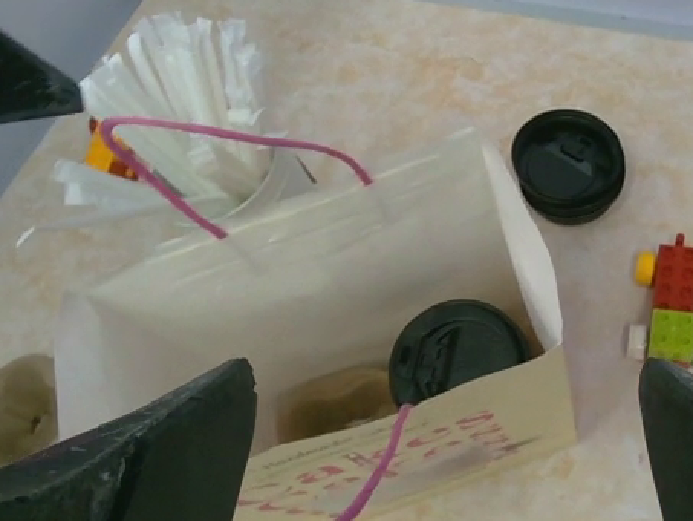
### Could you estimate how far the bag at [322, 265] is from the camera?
approx. 369 mm

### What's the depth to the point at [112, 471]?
approx. 91 mm

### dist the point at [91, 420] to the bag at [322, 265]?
approx. 132 mm

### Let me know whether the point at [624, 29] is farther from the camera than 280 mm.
yep

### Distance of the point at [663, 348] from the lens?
approx. 440 mm

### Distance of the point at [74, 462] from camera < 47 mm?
nope

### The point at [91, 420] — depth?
approx. 317 mm

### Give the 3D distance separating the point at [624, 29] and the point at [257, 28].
approx. 419 mm

